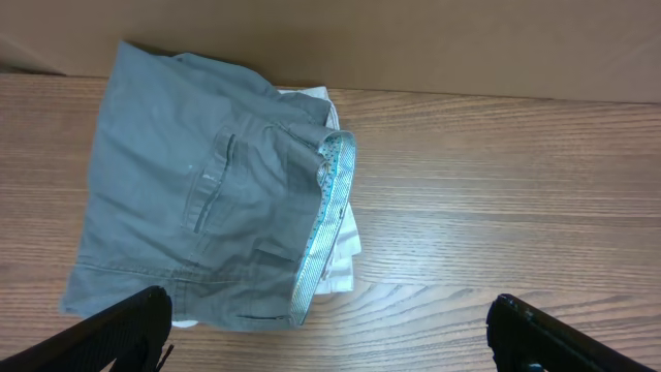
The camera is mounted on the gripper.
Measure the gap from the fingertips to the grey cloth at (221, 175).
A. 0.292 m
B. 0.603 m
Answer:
A.
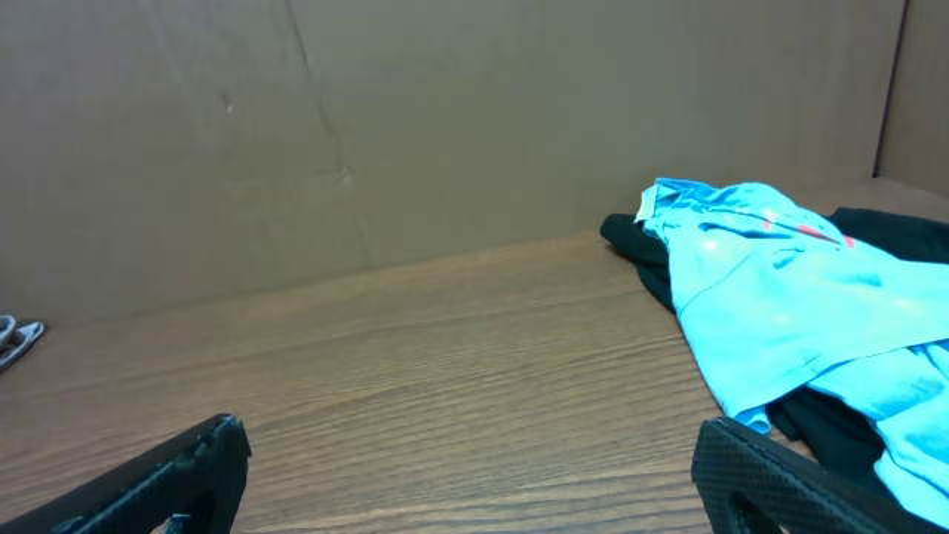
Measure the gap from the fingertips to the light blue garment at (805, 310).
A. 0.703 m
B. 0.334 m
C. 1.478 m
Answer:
B.
